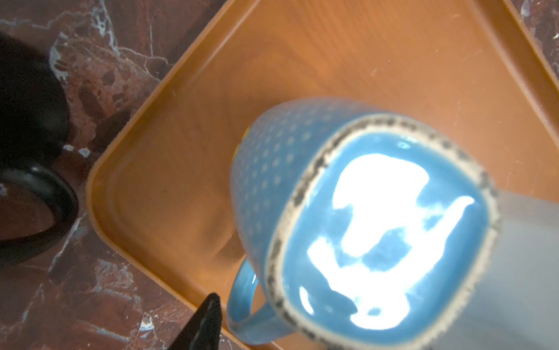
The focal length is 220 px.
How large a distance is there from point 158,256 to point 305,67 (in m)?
0.152

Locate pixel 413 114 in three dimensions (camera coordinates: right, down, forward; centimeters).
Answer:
(9.2, -3.9, 15.5)

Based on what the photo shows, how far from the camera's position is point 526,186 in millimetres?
175

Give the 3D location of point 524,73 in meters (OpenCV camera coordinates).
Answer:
(0.170, -0.066, 0.159)

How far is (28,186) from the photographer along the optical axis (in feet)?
0.374

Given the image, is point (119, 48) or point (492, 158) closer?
point (119, 48)

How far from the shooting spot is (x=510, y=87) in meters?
0.162

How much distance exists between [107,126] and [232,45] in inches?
3.57

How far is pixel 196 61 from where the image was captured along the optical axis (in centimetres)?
13.0

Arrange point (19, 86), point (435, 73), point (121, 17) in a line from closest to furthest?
point (19, 86)
point (121, 17)
point (435, 73)

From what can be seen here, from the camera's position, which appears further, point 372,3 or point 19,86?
point 372,3

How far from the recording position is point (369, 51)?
146 mm

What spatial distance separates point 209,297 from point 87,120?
0.418 ft

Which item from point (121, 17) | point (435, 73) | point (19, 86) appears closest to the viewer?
point (19, 86)

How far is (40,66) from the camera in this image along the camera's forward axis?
121mm

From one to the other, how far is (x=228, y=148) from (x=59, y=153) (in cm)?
10.4

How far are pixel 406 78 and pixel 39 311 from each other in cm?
29.2

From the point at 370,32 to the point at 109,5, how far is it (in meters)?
0.157

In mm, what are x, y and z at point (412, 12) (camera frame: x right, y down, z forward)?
(85, -97, 146)

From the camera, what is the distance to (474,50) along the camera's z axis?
15.5cm

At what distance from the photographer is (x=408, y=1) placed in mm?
145

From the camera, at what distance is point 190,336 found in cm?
6.7

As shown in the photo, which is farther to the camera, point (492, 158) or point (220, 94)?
point (492, 158)
